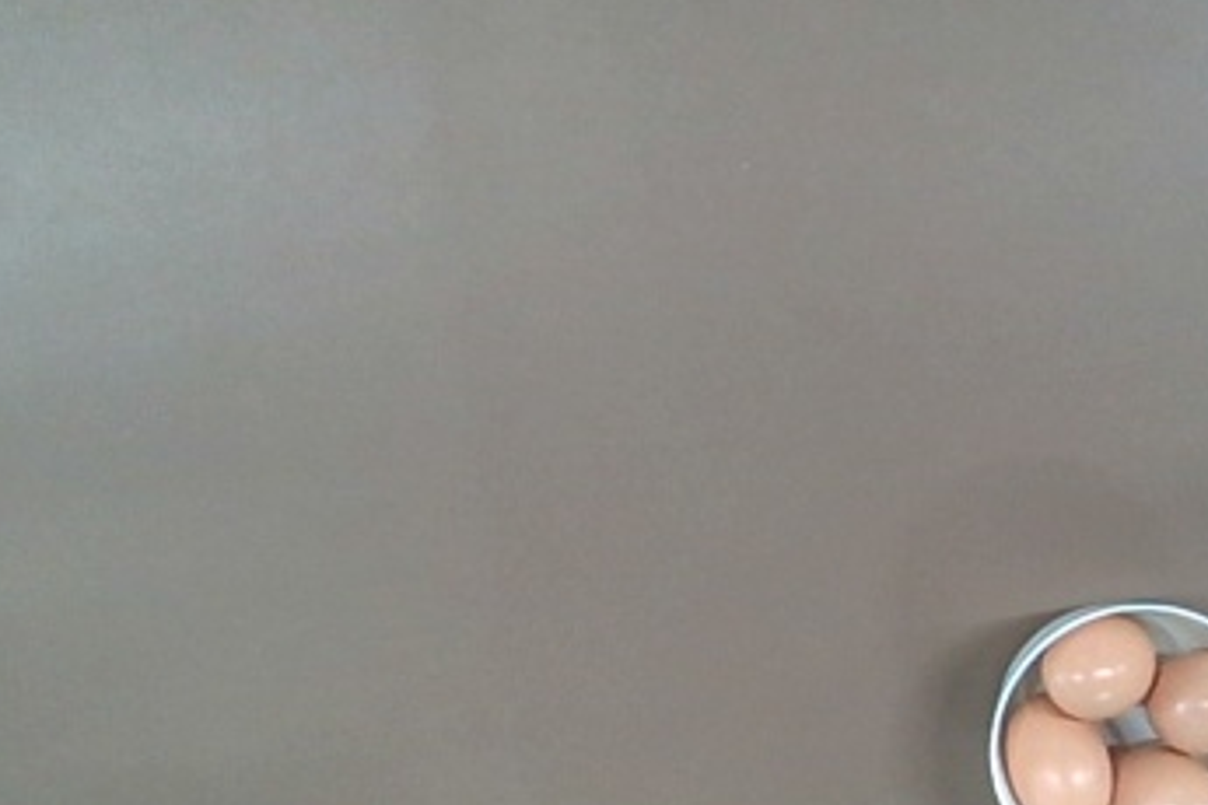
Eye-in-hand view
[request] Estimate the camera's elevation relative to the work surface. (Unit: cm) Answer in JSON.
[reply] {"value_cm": 56}
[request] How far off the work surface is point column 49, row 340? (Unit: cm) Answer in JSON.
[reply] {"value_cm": 0}
